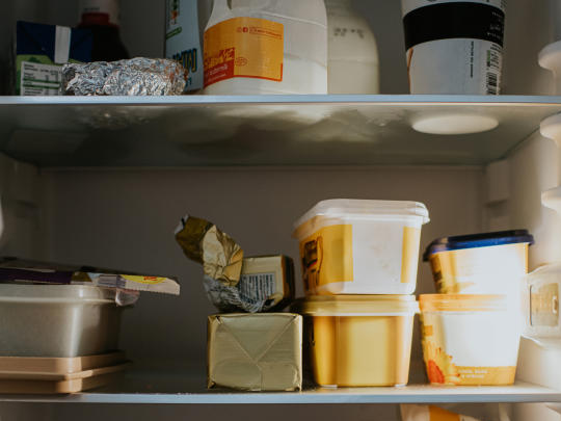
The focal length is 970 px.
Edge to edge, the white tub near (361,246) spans 10.4 centimetres.
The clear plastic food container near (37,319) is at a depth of 81.1 centimetres.
